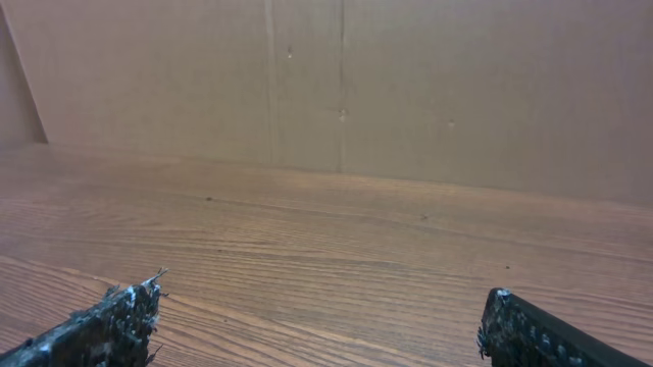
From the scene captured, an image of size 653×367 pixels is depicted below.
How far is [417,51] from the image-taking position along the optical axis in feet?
1.77

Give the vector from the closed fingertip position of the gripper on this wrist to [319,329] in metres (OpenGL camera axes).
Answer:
(-0.004, -0.107, -0.222)

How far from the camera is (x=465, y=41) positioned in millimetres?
514

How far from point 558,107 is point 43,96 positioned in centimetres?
113.3

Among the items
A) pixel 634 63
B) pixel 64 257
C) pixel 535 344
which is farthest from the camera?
pixel 634 63

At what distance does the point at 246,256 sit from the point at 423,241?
9.23 inches

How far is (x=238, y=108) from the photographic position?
26.82 inches

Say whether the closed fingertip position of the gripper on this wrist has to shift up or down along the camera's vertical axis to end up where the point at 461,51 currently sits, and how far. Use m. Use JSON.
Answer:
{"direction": "up", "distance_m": 0.241}

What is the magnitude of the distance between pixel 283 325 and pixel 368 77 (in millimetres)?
430

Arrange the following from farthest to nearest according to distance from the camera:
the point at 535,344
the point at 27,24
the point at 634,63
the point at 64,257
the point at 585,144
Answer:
the point at 27,24
the point at 585,144
the point at 634,63
the point at 64,257
the point at 535,344

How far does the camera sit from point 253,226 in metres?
0.49

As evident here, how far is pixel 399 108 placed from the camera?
1.918ft

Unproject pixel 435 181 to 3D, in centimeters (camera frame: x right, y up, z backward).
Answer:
(20.5, -0.1, -61.1)

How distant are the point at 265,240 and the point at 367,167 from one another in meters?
0.27

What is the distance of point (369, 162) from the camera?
25.14 inches

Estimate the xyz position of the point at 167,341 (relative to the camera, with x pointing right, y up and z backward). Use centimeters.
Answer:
(-14.6, -15.0, -30.8)

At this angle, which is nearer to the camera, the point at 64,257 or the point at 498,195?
the point at 64,257

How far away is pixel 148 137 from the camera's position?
781 mm

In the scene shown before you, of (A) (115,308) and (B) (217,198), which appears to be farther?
(B) (217,198)

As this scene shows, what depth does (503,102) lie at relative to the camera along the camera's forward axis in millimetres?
531

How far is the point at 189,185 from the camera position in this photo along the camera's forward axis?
24.72 inches

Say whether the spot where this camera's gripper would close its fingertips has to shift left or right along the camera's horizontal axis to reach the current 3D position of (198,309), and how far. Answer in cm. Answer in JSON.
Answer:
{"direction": "left", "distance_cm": 13.0}

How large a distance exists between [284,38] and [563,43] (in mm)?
442

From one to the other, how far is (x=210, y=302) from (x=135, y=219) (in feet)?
0.81

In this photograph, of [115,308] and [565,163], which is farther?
[565,163]

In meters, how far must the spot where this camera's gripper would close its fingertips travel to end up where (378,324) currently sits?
0.25

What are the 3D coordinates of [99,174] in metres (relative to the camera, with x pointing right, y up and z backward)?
(-0.466, 0.014, -0.682)
